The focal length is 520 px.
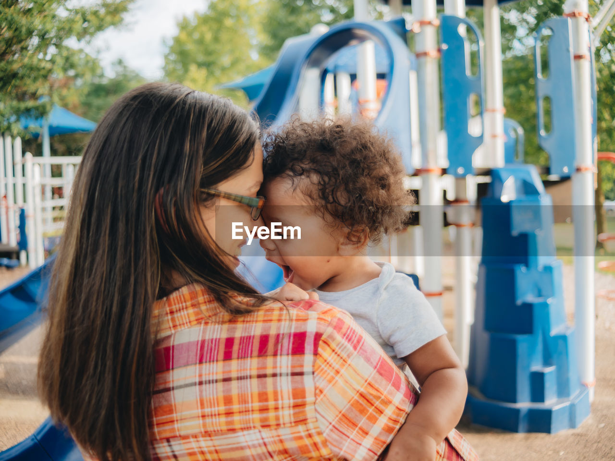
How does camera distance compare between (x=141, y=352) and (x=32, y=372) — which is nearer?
(x=141, y=352)

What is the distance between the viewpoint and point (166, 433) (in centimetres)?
83

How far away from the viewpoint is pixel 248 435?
800mm

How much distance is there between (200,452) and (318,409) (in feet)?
0.66

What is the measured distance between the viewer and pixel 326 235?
1324mm

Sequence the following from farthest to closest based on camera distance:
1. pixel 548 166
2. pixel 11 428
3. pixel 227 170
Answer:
pixel 548 166 > pixel 11 428 > pixel 227 170

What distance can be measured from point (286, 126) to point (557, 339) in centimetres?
191

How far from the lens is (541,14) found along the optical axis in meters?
2.81

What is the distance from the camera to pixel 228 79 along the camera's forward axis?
1706 centimetres

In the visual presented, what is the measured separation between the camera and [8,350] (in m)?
3.68

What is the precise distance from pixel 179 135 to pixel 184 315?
0.30 meters

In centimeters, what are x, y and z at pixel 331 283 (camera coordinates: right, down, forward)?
(6, 14, 139)

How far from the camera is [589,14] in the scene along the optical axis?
99.3 inches

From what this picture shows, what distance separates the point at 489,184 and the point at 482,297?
641 millimetres

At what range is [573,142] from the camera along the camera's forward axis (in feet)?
9.12

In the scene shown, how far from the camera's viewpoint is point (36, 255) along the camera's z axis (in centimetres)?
553

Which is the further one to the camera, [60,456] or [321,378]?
[60,456]

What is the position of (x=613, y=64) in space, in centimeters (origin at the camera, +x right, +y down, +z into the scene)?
(123, -67, 209)

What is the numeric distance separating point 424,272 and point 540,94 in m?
1.17

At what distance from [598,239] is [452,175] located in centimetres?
82

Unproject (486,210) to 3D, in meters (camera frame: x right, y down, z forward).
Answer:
(0.95, -0.11, 2.75)

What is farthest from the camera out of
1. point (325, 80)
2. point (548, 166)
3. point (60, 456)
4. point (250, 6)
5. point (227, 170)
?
point (250, 6)

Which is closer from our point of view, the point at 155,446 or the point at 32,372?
the point at 155,446
